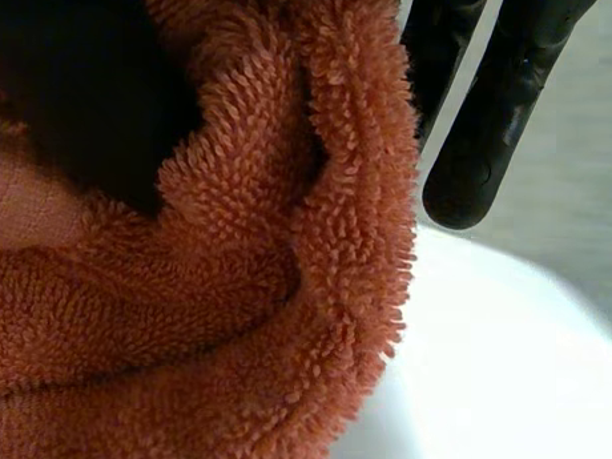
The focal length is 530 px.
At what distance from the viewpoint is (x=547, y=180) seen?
52.9 centimetres

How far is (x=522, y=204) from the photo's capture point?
53.8 cm

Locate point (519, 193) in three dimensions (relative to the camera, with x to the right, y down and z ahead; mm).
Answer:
(217, -37, 534)

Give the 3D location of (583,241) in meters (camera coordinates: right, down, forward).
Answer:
(0.287, 0.012, 0.547)

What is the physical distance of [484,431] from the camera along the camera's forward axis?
0.724 feet

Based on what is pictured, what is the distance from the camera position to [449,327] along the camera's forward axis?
0.307 metres

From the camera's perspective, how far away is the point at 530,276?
49.6cm

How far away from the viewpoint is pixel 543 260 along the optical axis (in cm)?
55.5

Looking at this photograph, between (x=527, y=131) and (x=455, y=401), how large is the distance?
1.195 ft

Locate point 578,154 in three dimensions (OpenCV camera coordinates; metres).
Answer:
(0.269, -0.074, 0.519)

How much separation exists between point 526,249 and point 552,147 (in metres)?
0.109

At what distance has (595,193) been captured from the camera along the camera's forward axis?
0.530m

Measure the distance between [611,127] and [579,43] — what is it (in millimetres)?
88

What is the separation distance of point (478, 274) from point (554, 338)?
9.2 cm

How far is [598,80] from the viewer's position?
0.496m

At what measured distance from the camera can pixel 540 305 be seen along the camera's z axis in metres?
0.415
